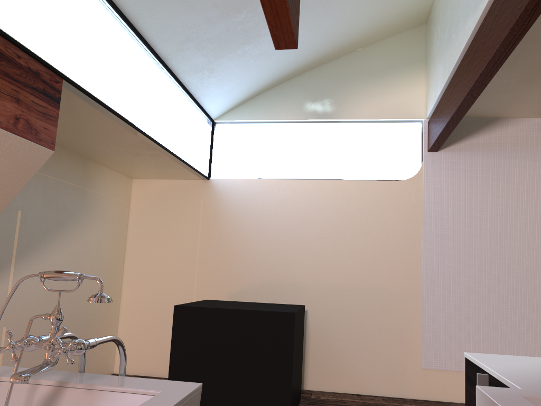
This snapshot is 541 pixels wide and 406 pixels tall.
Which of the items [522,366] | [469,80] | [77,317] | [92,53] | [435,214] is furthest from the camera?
[435,214]

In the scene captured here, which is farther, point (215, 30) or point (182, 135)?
point (182, 135)

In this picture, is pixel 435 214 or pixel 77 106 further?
pixel 435 214

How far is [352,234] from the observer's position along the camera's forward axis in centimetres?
432

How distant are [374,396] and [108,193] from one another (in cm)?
300

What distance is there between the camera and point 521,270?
4051mm

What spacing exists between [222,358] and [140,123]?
67.4 inches

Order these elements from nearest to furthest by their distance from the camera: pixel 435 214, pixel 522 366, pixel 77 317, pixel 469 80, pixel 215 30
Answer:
pixel 522 366
pixel 469 80
pixel 215 30
pixel 77 317
pixel 435 214

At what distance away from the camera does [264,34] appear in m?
3.74

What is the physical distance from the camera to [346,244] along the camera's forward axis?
4314 mm

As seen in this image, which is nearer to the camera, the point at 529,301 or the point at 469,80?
the point at 469,80

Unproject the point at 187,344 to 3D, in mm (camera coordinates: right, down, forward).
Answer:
(-585, 867, 3310)

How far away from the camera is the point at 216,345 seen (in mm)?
3277

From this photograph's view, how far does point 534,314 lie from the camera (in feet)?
13.1

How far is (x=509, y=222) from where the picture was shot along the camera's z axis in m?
4.11

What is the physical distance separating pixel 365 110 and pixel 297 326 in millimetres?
2250

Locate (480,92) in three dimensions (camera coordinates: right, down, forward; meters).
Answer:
(1.31, -0.80, 2.92)

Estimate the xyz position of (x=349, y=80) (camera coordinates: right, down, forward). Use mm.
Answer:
(770, -1381, 4566)

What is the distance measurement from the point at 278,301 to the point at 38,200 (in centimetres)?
219

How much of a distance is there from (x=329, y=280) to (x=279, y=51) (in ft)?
6.85

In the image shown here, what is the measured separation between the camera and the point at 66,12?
2.34 meters

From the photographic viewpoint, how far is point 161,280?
455 centimetres

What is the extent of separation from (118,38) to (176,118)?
1025 mm
